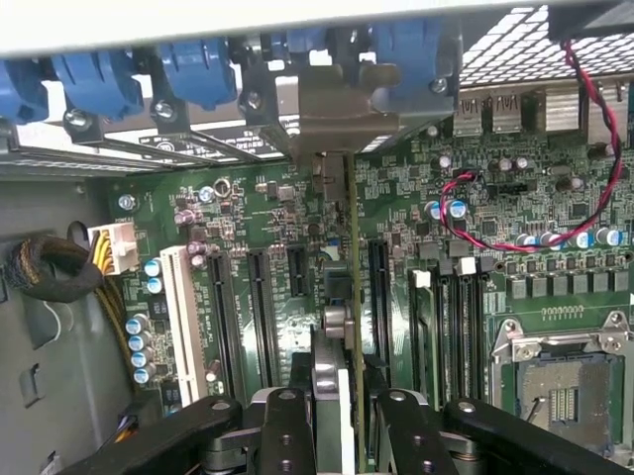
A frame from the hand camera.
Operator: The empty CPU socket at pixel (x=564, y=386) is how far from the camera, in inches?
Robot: 8.1 inches.
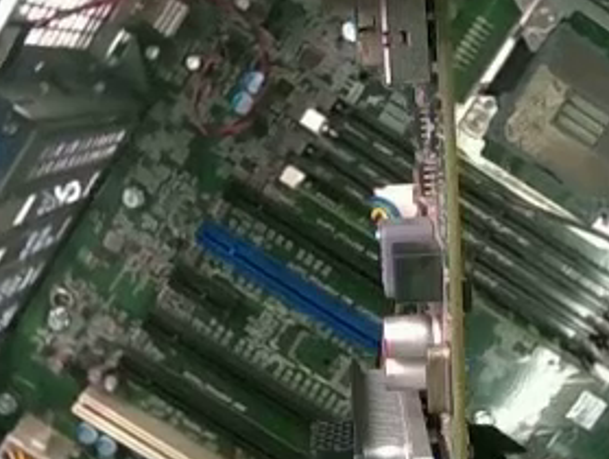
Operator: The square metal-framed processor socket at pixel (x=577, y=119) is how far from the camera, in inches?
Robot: 12.6 inches.
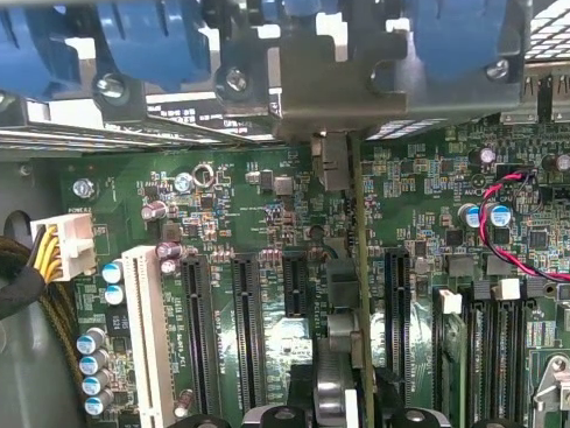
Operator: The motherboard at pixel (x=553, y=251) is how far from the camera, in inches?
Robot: 6.9 inches.
